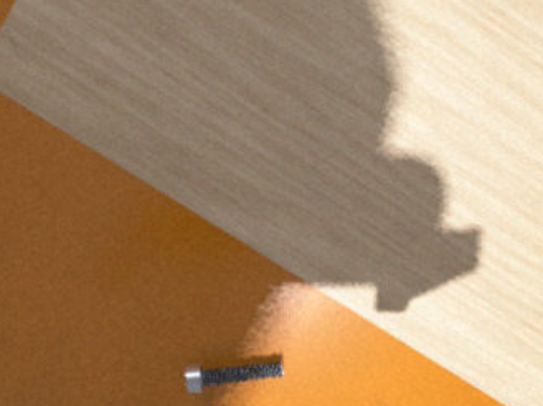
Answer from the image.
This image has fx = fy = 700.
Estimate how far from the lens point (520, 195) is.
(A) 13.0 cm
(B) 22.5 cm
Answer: B
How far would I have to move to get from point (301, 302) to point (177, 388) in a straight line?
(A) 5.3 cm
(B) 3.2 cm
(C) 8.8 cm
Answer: A
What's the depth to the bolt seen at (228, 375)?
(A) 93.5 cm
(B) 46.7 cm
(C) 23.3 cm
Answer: C
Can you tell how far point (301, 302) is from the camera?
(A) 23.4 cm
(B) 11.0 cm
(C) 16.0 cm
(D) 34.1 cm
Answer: A
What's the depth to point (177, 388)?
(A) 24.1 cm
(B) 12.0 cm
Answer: A
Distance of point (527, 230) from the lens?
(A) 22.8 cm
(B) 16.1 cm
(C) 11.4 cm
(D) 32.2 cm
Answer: A
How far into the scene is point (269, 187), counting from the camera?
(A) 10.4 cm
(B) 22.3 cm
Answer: B
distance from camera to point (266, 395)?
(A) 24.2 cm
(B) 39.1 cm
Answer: A
